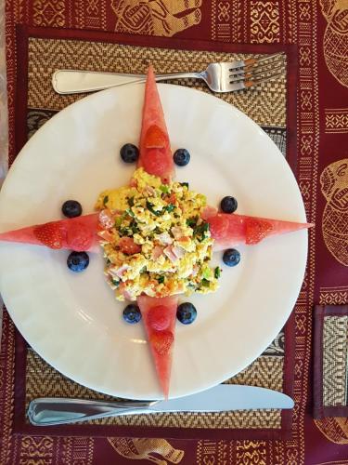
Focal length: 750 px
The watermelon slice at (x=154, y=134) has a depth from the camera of 594 mm.
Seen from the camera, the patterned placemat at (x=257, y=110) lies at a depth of 650 mm.
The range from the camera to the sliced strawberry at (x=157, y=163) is 598 mm.
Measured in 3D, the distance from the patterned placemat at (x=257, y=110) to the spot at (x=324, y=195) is 97 mm.
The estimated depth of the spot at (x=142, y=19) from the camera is 647 mm.
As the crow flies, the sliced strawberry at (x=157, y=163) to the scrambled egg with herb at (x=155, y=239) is 61 mm.
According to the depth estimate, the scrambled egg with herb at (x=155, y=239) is 602 mm from the camera.
